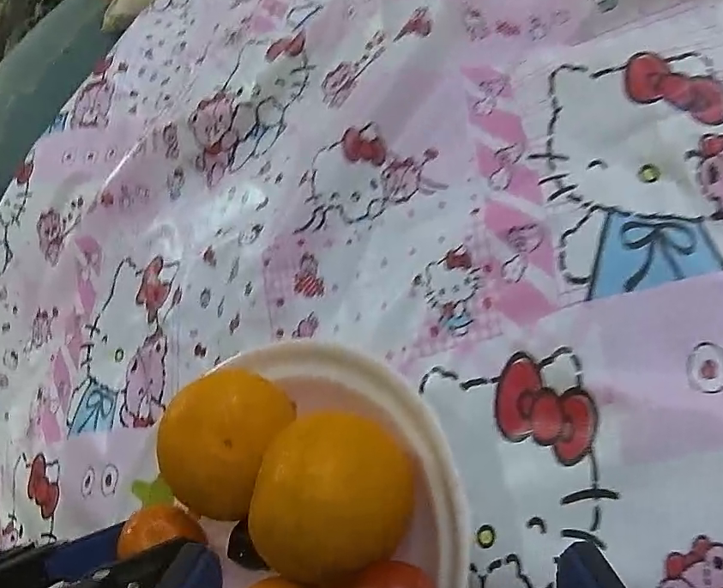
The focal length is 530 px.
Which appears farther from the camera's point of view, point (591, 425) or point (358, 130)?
point (358, 130)

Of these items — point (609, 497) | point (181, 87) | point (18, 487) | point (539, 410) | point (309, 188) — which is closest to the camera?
point (609, 497)

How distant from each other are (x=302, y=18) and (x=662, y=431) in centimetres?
39.7

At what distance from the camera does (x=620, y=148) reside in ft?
0.652

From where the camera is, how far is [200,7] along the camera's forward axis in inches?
20.69

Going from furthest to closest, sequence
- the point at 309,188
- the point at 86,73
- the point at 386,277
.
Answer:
the point at 86,73 → the point at 309,188 → the point at 386,277

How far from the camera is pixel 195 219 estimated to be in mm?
354

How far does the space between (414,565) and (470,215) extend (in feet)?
0.485

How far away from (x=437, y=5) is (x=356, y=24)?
8.5cm

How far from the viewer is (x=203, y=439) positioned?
199 mm

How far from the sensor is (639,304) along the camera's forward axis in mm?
162

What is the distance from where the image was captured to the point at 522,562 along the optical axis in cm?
14.3

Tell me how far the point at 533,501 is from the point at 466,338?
70 millimetres

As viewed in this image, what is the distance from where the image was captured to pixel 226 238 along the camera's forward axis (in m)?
0.305

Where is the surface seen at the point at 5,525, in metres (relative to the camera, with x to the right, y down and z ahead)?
(-0.280, 0.159, 0.312)

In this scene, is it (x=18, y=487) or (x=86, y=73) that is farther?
(x=86, y=73)

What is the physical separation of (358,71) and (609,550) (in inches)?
11.87

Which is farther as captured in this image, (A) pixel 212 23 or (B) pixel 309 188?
(A) pixel 212 23

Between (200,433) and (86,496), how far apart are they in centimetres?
14.2

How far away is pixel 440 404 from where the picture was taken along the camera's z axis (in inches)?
7.64

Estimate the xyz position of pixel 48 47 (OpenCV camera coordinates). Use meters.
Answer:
(-0.400, -0.345, 0.549)

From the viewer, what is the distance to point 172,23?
519mm

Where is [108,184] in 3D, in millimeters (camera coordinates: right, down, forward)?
(-204, -98, 394)
